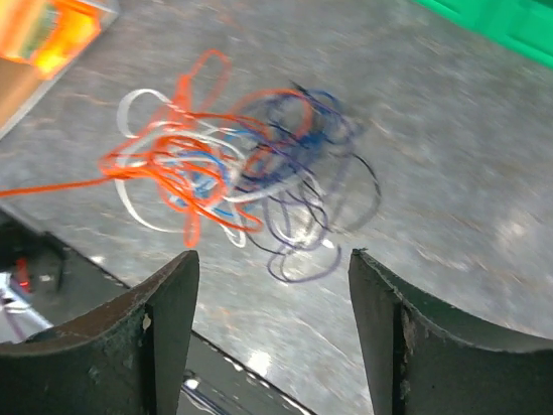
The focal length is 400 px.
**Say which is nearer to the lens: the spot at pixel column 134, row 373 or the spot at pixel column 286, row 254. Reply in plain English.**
The spot at pixel column 134, row 373 is closer.

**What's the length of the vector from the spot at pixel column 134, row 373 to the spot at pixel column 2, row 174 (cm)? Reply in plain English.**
Estimated: 57.3 centimeters.

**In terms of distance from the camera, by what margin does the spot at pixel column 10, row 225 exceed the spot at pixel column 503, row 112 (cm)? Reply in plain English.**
25.9 centimeters farther.

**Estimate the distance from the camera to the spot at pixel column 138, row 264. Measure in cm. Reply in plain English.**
Maybe 43.2 centimeters.

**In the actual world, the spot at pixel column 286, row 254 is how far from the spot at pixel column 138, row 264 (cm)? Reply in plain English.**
Somewhere around 18.3 centimeters.

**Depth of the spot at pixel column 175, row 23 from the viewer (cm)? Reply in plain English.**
The spot at pixel column 175, row 23 sits about 37.4 centimeters away.

